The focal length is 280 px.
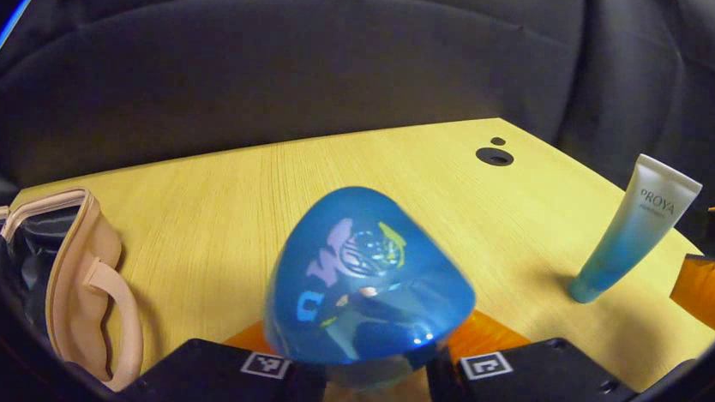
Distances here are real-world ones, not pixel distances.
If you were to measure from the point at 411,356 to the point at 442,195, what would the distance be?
0.217 m

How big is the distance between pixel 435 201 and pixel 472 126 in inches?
9.39

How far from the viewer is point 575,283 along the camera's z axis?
0.153 m

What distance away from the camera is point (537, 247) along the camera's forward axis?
205 mm

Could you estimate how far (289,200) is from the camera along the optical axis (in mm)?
281

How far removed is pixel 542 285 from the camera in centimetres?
17.2

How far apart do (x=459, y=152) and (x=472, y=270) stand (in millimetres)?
214

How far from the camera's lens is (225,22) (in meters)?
0.216

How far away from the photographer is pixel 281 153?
363mm

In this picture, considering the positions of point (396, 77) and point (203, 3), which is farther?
point (396, 77)

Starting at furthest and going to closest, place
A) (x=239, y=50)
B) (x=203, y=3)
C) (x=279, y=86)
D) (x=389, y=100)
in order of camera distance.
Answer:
(x=389, y=100), (x=279, y=86), (x=239, y=50), (x=203, y=3)

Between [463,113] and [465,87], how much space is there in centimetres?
5.9

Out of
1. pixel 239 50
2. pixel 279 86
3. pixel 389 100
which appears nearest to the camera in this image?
pixel 239 50

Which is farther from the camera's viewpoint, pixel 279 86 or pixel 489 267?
pixel 279 86

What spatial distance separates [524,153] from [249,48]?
399mm

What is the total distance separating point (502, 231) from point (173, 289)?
29.3cm

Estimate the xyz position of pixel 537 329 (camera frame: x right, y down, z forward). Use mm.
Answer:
(118, 107, 141)

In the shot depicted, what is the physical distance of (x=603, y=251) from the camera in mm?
124

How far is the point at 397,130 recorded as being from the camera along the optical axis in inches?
16.12

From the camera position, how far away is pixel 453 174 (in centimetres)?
30.8

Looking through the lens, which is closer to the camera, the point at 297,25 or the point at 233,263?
the point at 233,263

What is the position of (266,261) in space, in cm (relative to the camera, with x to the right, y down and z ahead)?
(-7.5, 5.7, 21.4)

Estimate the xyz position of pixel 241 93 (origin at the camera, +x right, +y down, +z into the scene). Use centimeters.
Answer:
(-14.9, -14.6, 30.0)
